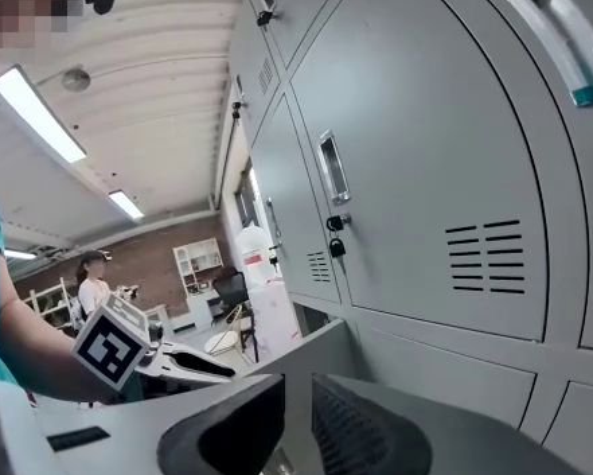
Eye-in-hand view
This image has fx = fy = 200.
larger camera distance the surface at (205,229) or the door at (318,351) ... surface at (205,229)
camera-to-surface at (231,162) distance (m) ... 3.08
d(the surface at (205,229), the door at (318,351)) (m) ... 4.85
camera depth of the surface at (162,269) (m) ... 4.11
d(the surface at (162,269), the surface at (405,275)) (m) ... 5.08
